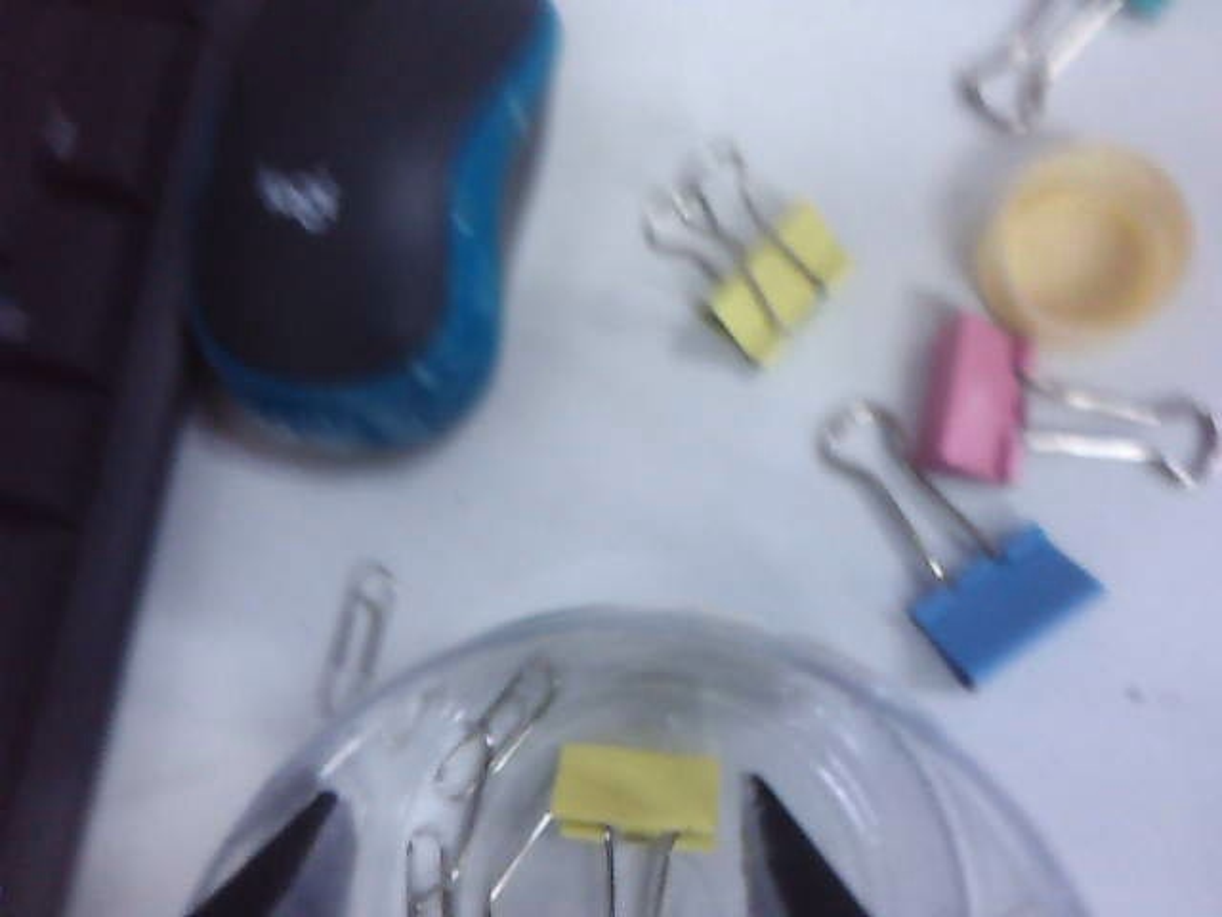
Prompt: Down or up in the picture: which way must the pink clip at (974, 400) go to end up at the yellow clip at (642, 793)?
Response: Down

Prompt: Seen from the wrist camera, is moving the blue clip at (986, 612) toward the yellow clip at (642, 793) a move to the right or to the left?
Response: Left

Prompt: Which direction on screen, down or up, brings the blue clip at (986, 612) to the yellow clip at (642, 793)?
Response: Down

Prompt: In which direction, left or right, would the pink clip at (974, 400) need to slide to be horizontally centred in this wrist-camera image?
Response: Left

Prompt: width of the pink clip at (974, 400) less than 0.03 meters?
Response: Yes

